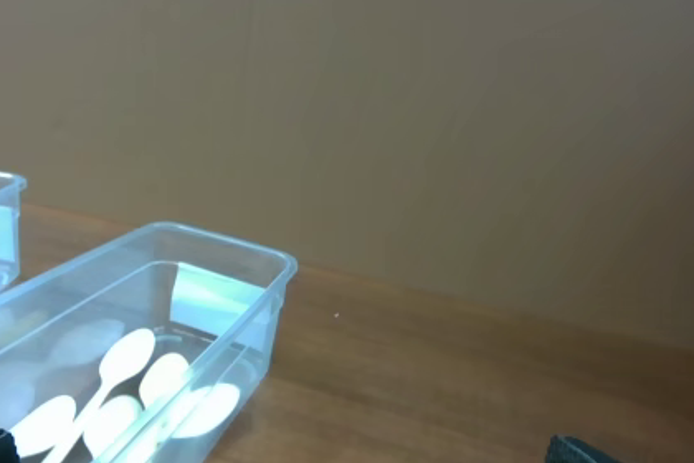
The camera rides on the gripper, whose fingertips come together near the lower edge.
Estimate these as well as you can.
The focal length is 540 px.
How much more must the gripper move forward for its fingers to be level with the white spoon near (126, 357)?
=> The white spoon near (126, 357): 26.7 centimeters.
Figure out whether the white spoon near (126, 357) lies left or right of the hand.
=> Left!
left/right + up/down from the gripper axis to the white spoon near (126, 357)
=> Go 11.9 centimeters left and 16.3 centimeters down.
